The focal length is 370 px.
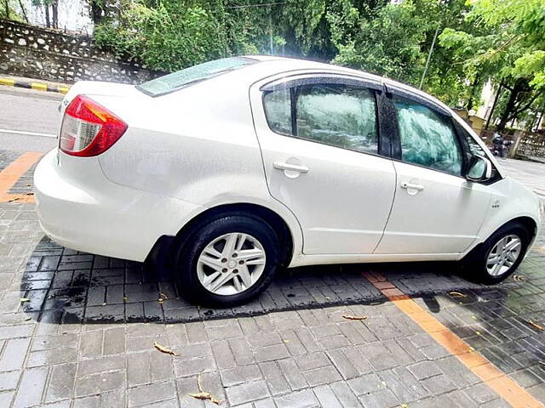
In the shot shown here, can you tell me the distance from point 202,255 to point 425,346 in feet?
5.57

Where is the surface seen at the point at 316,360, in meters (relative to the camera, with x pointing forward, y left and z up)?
(2.27, -0.27, -0.97)

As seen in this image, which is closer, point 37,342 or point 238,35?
point 37,342

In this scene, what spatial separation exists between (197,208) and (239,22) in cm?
1475

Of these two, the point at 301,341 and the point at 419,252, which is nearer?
the point at 301,341

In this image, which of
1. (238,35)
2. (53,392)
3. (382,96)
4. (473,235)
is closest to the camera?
(53,392)

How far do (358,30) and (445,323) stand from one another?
49.2 feet

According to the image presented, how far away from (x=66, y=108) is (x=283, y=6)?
15.1 meters

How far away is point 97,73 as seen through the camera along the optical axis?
14.5 metres

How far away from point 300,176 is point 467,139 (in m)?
1.75

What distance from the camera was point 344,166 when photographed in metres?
2.54

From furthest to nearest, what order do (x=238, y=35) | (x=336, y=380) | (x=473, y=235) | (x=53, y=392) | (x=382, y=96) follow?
(x=238, y=35) → (x=473, y=235) → (x=382, y=96) → (x=336, y=380) → (x=53, y=392)

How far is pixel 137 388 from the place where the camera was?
1.87 meters

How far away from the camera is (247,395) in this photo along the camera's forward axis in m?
1.94

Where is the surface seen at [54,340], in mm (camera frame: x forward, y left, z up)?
(2070, 1231, -773)

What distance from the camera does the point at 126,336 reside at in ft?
7.22

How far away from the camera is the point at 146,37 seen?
14047mm

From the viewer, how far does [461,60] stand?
58.4 feet

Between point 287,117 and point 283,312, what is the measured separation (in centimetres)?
139

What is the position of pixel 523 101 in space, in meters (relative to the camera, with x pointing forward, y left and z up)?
(26.59, -18.23, 7.46)

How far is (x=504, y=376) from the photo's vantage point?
95.7 inches

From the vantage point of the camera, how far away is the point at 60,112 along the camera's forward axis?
7.61 ft
